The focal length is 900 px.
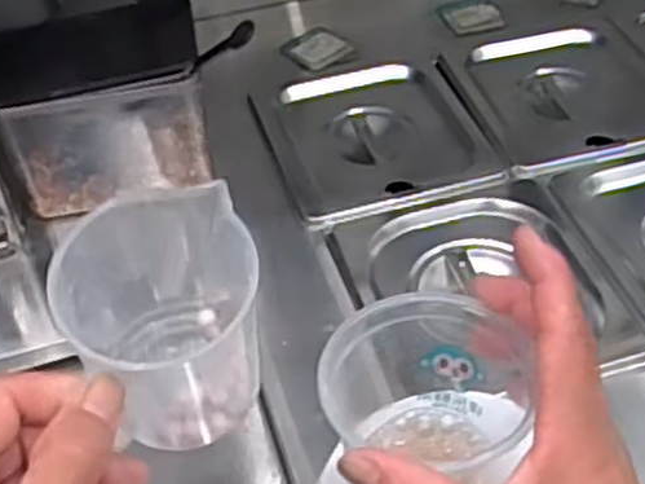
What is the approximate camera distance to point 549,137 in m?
0.694

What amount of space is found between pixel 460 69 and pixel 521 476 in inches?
19.76

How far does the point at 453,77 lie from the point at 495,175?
12.1 cm

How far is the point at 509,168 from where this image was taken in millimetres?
668

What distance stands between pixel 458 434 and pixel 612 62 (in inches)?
17.61

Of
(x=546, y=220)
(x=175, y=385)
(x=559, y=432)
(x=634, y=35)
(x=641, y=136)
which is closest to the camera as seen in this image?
(x=559, y=432)

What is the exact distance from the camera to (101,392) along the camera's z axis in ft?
1.009

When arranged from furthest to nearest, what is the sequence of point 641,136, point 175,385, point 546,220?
1. point 641,136
2. point 546,220
3. point 175,385

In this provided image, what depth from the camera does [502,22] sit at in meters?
0.808

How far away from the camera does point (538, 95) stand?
73.7 centimetres

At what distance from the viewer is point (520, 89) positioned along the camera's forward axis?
0.741 meters

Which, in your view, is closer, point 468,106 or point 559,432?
point 559,432

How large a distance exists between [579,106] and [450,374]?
39.1cm

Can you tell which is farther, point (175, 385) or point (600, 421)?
point (175, 385)

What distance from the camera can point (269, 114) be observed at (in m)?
0.724

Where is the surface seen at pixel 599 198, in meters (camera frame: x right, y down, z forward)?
(0.197, -0.031, 0.637)

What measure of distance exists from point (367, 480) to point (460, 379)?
10.3 centimetres

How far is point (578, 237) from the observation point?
24.47 inches

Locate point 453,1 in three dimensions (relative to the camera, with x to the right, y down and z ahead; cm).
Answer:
(12.2, -22.4, 84.0)

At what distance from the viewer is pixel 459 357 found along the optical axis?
39.9 cm

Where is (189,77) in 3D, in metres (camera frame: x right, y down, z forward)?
(-0.087, -0.108, 0.596)

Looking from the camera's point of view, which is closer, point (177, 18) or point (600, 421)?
point (600, 421)

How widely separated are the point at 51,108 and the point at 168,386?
277 millimetres
